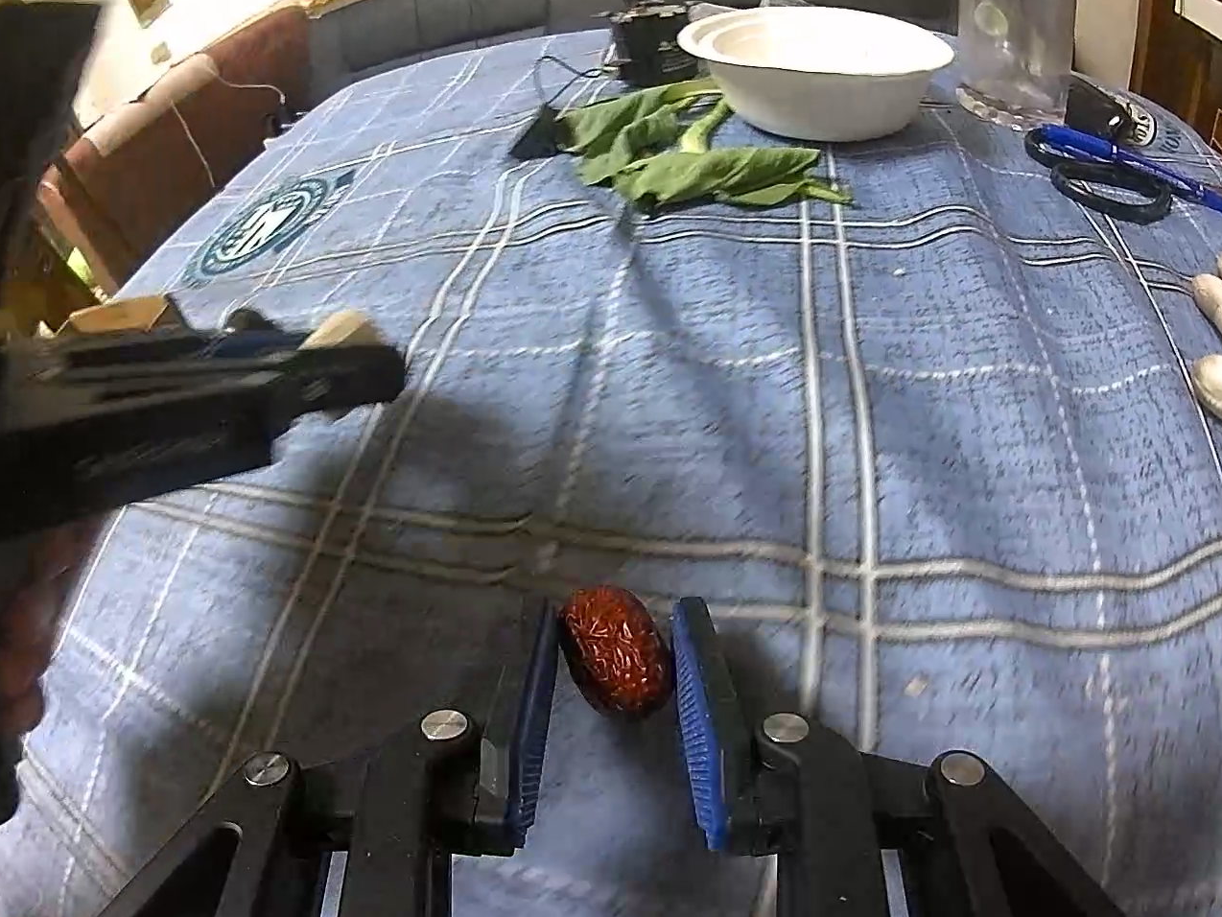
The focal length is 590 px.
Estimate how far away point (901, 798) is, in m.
0.062
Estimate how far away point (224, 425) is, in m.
0.111
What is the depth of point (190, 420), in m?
0.101
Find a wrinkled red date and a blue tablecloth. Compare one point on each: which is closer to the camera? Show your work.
Wrinkled red date: pixel (616, 651), depth ≈ 10.9 cm
Blue tablecloth: pixel (803, 417), depth ≈ 16.0 cm
Depths: 10.9 < 16.0
Answer: wrinkled red date
